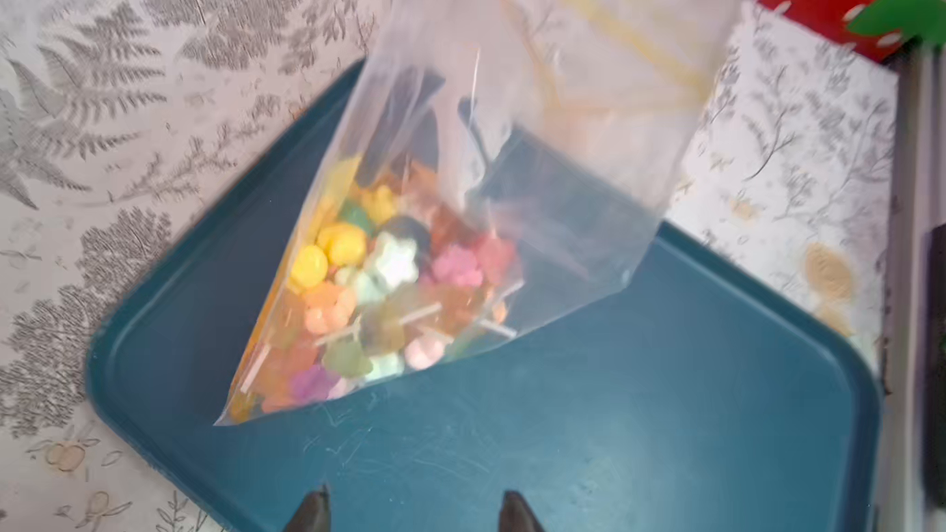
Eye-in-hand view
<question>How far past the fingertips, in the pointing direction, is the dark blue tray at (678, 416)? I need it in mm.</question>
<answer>Approximately 127 mm.</answer>
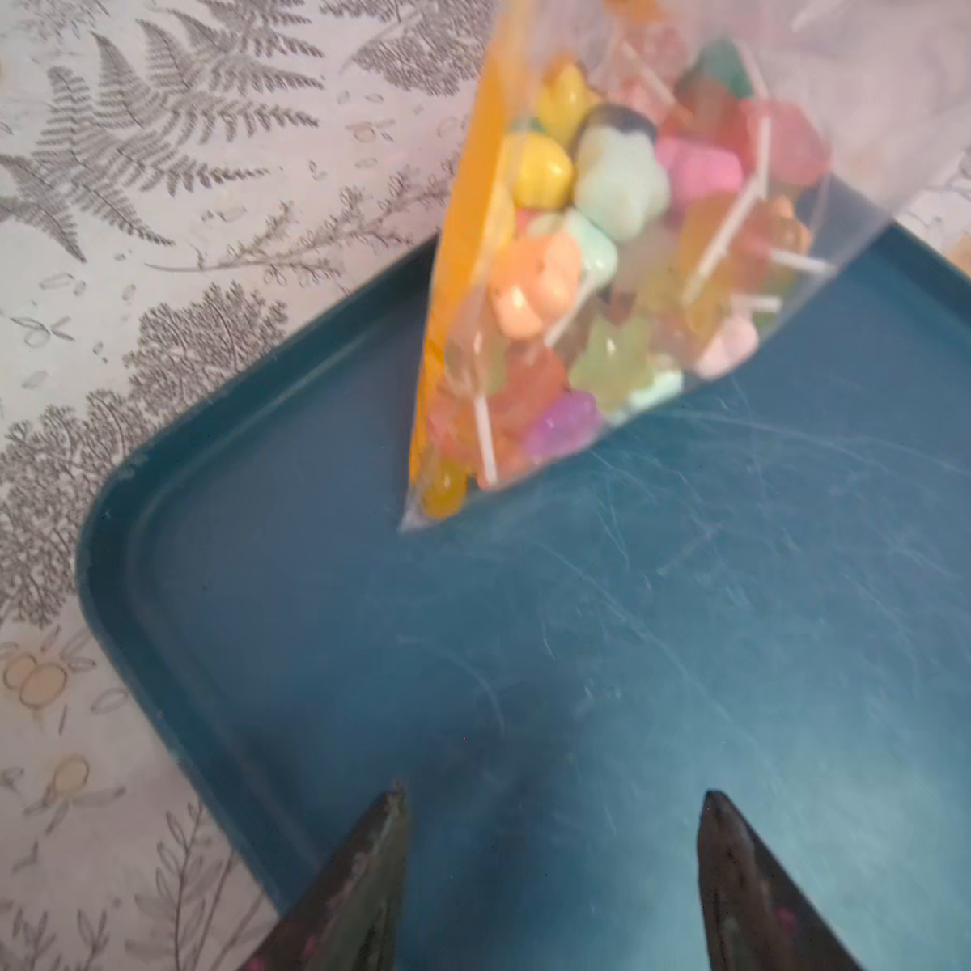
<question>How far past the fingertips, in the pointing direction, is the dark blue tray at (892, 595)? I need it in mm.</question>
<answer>Approximately 65 mm.</answer>
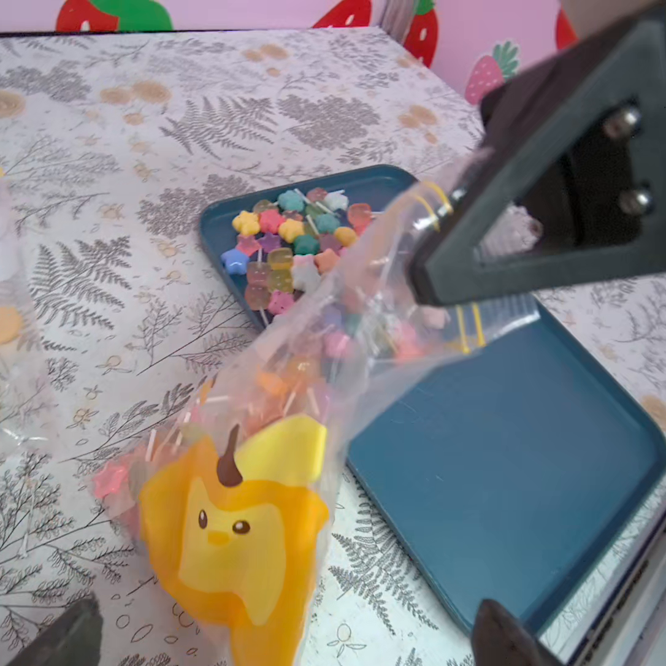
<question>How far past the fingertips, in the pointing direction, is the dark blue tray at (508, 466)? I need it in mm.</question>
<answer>Approximately 181 mm.</answer>
